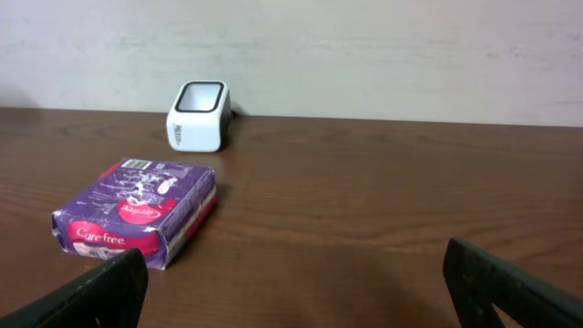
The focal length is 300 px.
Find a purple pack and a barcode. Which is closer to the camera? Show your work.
Purple pack: pixel (140, 210), depth ≈ 28.1 cm
Barcode: pixel (138, 164), depth ≈ 34.9 cm
Comparison: 28.1 < 34.9
Answer: purple pack
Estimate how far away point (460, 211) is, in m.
0.359
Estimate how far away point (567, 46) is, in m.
0.498
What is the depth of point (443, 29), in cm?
50.3
